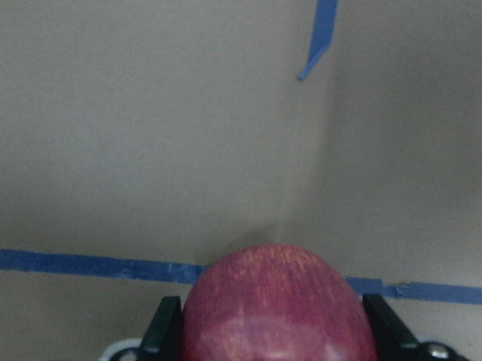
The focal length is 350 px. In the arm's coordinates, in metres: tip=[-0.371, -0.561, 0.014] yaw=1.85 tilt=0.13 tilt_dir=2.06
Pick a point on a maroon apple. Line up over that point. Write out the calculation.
Maroon apple: at (269, 302)
Where the gripper would land: (263, 292)
Gap right in the image ≈ -0.008 m
Gap up in the image ≈ 0.020 m (as if seen from straight overhead; perspective puts the point's pixel below the landing spot)
Image right, in the arm's axes = (cos(yaw), sin(yaw)) = (cos(1.85), sin(1.85)) = (-0.276, 0.961)
Image up, in the arm's axes = (-sin(yaw), cos(yaw)) = (-0.961, -0.276)
Move = gap right · image right + gap up · image up = -0.008 · (-0.276, 0.961) + 0.020 · (-0.961, -0.276) = (-0.017, -0.013) m
Target = tip + move = (-0.371, -0.561) + (-0.017, -0.013) = (-0.388, -0.574) m
Length of the move = √((-0.017)² + (-0.013)²) = 0.021 m
Lined up before the move (within 0.02 m)? 0.021 ≥ 0.02, so no
